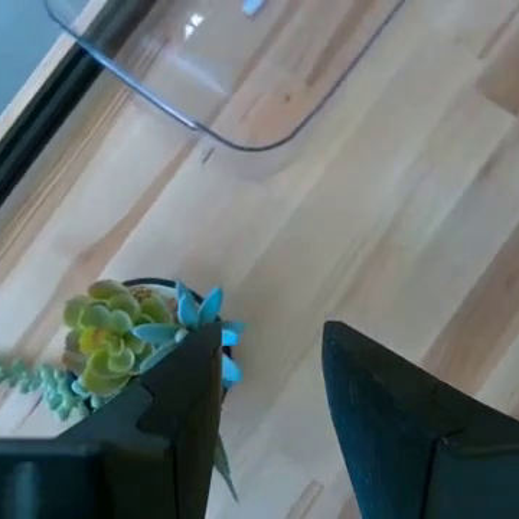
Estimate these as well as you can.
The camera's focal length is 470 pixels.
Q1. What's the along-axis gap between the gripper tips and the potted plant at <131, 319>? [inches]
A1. 5.6 inches

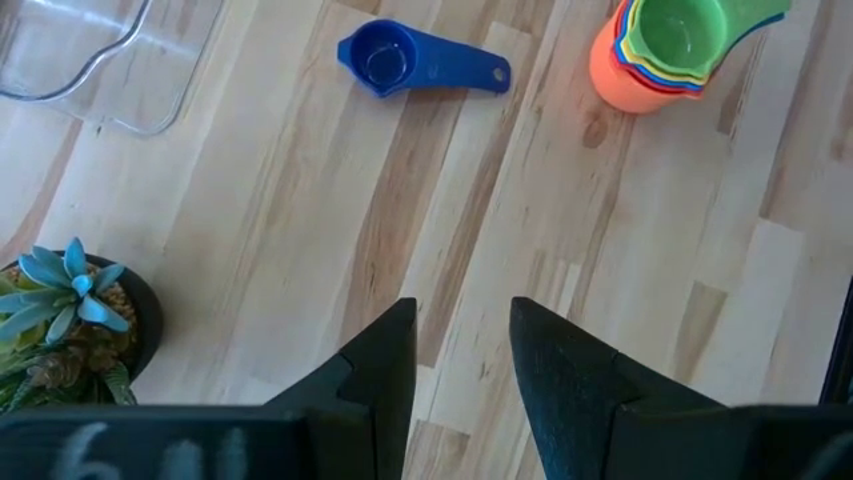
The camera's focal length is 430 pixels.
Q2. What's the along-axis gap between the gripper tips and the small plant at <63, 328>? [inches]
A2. 3.8 inches

